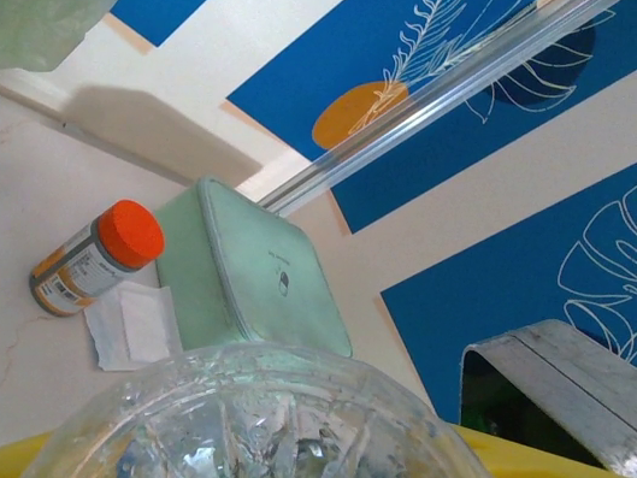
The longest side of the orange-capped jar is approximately 12 cm.
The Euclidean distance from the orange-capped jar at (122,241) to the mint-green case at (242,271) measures 18 cm.
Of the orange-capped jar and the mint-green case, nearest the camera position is the orange-capped jar.
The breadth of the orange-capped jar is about 5 cm.
